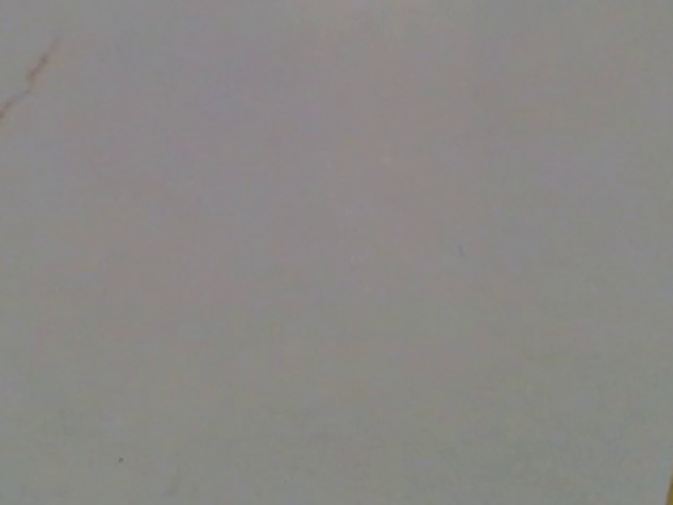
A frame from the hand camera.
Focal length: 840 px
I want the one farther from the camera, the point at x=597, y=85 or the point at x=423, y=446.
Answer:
the point at x=597, y=85
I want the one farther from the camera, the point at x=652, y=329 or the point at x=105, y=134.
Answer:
the point at x=105, y=134
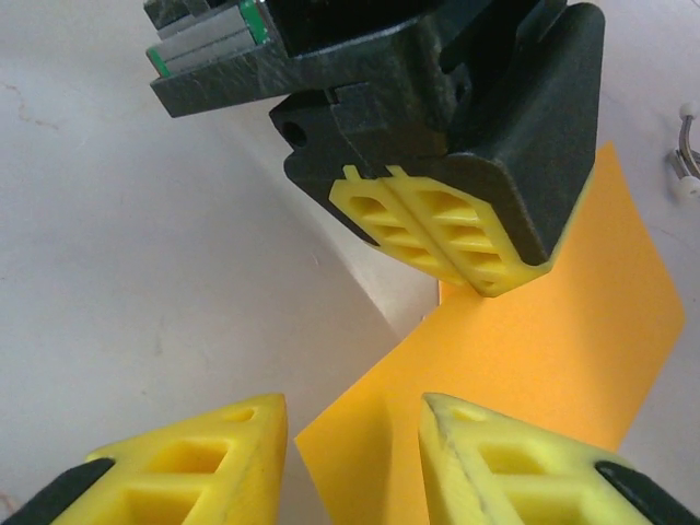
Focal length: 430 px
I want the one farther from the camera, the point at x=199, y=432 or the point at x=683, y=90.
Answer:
the point at x=683, y=90
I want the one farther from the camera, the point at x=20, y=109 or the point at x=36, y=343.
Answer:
the point at x=20, y=109
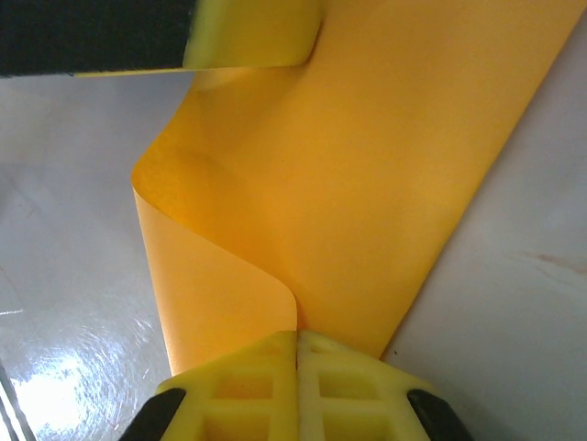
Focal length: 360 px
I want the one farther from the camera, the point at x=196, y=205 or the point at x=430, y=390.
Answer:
the point at x=196, y=205
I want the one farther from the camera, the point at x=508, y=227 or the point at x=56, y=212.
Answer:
the point at x=56, y=212
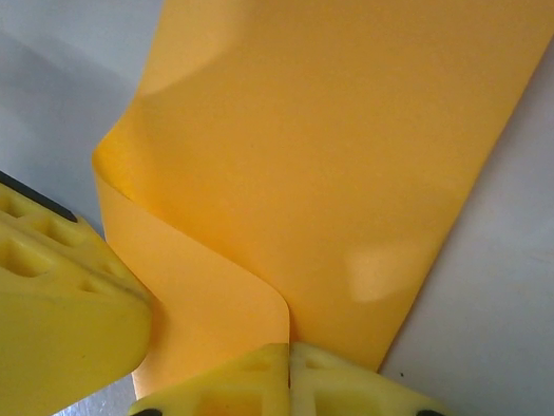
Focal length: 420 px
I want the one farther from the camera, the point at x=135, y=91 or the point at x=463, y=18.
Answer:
the point at x=135, y=91
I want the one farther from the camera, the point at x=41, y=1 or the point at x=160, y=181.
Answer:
the point at x=41, y=1
